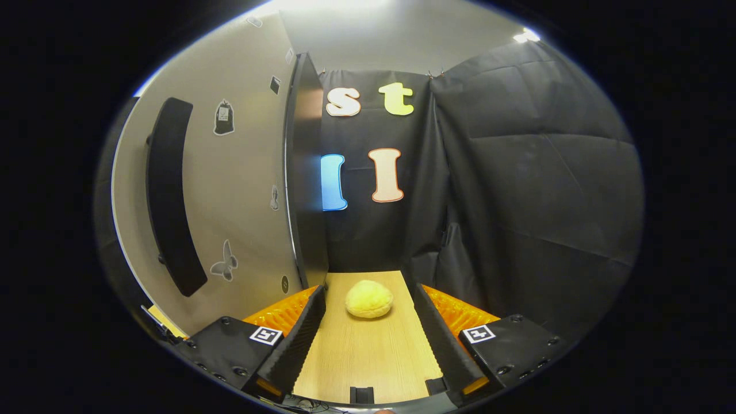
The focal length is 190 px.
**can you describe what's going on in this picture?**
a gripper with black and orange jaws is reaching over a light wooden surface with a fuzzy-looking yellow object on it. black cloth hangs behind it with some big colourful letter shapes on it, and there's a pale panel with a few stickers or pictures on the left. the whole view is rounded, like it's through a fisheye lens.

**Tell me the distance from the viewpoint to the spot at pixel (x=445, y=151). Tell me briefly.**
Estimated at 83.3 cm.

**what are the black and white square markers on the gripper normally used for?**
helping cameras track position

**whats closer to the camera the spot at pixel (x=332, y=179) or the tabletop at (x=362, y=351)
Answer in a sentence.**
The tabletop at (x=362, y=351) is nearer.

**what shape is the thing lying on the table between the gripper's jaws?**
roundish, like a slightly squashed ball

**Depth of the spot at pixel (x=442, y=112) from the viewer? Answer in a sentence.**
Its depth is about 77.8 cm.

